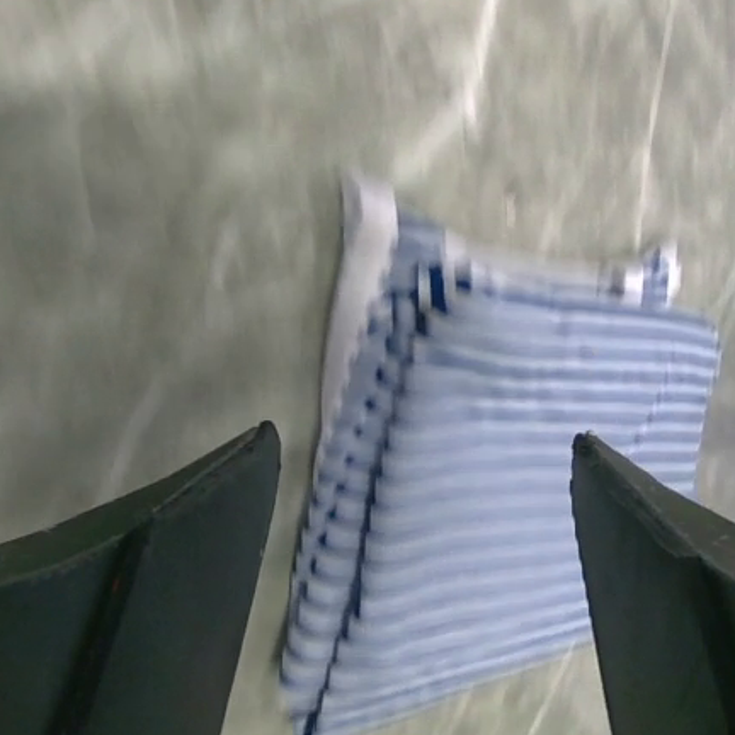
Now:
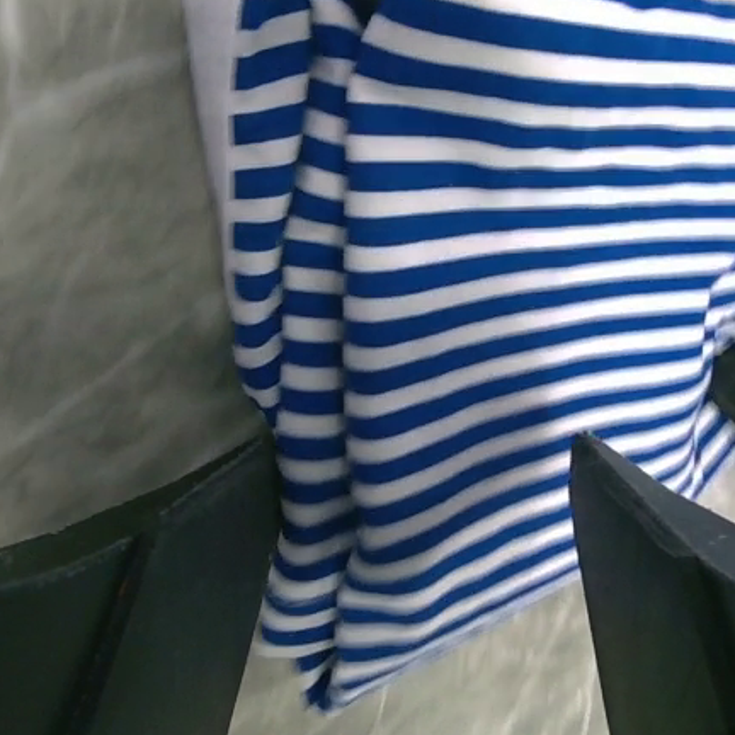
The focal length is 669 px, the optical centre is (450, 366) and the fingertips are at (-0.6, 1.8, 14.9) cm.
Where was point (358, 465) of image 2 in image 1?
[366, 561]
